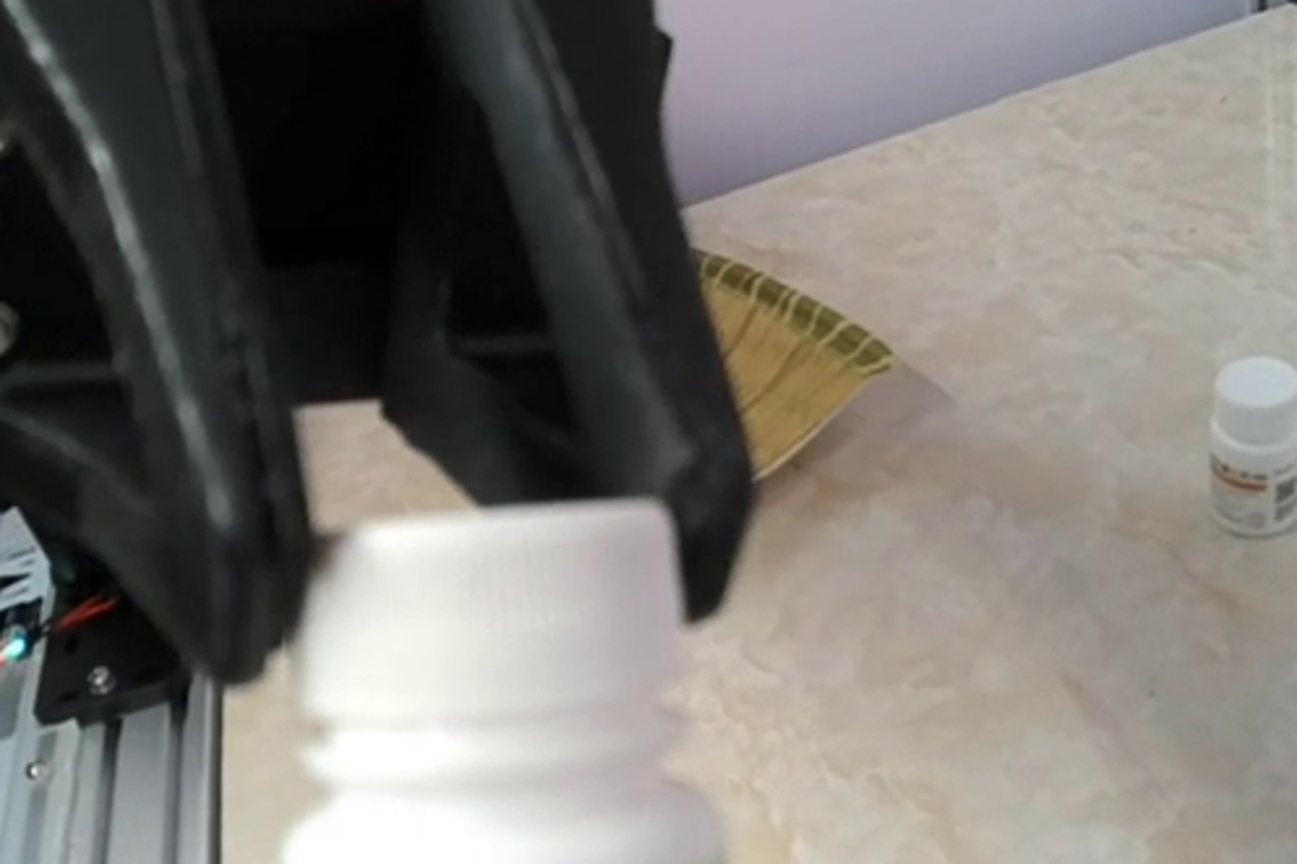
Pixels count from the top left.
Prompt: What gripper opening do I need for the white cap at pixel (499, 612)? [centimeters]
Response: Around 1.2 centimeters, I'd say.

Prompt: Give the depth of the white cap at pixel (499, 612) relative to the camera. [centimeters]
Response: The depth is 7.5 centimeters.

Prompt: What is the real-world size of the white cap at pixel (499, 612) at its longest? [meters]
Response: around 0.023 meters

